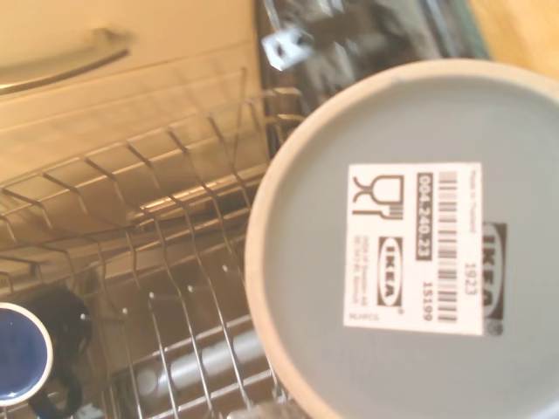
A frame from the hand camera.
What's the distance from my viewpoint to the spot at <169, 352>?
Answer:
Roughly 51.4 cm.
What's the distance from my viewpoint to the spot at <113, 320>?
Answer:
Roughly 52.5 cm.
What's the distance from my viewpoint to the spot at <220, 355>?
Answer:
Roughly 50.6 cm.
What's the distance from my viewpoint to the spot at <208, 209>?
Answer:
Roughly 54.9 cm.
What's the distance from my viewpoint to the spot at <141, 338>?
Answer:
Roughly 52.1 cm.
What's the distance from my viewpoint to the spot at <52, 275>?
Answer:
Roughly 54.9 cm.
